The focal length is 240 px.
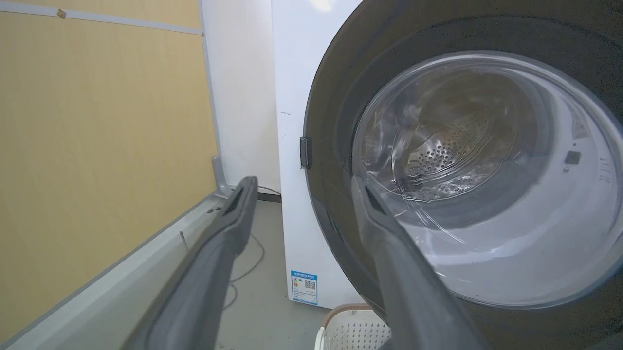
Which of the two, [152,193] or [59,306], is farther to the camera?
[152,193]

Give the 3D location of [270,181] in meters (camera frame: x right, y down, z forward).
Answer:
(-0.192, 0.062, 1.179)

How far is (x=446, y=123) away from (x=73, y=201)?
0.915 meters

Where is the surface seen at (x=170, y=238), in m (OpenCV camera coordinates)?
(-0.562, 0.282, 0.947)

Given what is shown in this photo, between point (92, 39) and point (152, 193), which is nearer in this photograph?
point (92, 39)

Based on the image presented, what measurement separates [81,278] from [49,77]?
54.8 cm

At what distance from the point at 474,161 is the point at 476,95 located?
4.85 inches

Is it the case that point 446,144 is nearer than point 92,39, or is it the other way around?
point 446,144

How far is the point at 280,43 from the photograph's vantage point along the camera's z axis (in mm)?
402

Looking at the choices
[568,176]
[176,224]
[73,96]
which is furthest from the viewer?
[176,224]

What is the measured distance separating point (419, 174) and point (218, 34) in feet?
3.153

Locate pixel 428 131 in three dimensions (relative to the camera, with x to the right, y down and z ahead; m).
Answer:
(0.219, -0.070, 0.434)

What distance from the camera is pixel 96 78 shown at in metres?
0.621

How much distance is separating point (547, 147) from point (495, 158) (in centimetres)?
7.5

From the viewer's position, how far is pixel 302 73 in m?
0.412

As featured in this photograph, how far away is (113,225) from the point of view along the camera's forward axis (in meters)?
0.723

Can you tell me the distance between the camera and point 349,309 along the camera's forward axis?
497 mm

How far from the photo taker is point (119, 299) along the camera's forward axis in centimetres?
71.0

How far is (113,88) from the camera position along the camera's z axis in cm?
66.8

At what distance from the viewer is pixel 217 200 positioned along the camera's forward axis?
3.988ft

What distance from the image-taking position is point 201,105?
101.1 centimetres

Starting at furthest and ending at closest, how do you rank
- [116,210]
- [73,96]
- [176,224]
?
[176,224] → [116,210] → [73,96]

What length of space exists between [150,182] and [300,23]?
2.508 ft
